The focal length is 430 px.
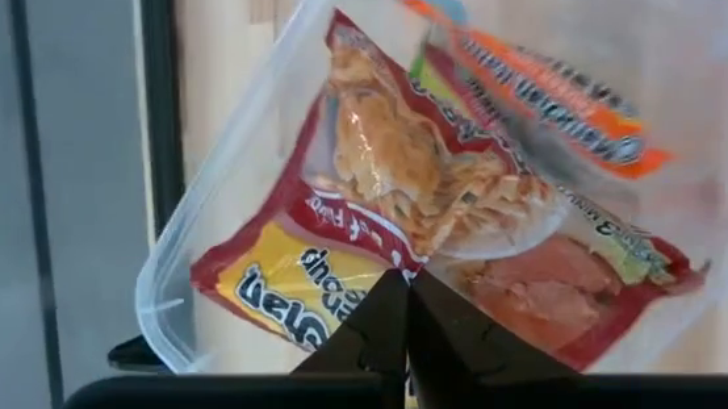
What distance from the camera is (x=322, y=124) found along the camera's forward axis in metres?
0.134

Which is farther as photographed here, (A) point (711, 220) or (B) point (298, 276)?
(A) point (711, 220)

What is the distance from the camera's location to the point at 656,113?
26.6cm

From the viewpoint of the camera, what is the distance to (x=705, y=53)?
25.6 cm

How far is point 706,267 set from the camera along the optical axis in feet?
0.866

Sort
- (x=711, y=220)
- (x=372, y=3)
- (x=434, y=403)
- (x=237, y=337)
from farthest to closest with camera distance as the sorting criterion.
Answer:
(x=237, y=337)
(x=372, y=3)
(x=711, y=220)
(x=434, y=403)

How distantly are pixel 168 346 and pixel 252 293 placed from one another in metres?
0.108

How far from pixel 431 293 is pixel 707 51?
0.921ft

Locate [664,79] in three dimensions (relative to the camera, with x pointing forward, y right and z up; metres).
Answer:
(0.264, 0.189, 0.079)

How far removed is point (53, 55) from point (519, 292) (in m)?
1.915

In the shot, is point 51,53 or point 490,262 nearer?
point 490,262

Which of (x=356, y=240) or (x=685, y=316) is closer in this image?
(x=356, y=240)

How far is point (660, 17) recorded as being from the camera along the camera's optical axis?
26.2 centimetres

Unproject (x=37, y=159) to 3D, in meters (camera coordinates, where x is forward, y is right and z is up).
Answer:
(1.613, -1.235, 0.169)

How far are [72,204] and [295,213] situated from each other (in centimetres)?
180.0

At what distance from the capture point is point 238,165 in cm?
36.7

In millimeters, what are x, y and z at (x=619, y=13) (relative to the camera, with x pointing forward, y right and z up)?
(269, 163, 122)

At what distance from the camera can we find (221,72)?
0.365 metres

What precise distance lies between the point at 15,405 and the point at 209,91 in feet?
7.193

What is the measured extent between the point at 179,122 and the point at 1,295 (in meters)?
1.997

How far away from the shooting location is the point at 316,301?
0.131m

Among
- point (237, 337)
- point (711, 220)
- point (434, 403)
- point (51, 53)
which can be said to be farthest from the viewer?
point (51, 53)

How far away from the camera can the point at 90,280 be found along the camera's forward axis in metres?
1.590
